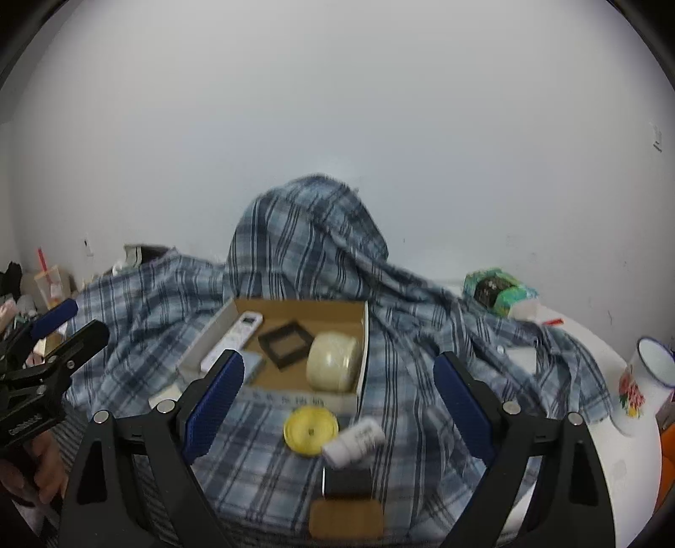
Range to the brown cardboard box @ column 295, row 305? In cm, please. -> 42.2
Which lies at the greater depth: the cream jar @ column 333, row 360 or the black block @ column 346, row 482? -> cream jar
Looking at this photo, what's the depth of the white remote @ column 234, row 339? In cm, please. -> 37.2
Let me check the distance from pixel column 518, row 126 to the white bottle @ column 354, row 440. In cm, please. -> 60.0
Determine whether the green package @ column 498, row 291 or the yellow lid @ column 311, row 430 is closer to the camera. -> yellow lid
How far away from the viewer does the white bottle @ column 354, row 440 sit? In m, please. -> 0.206
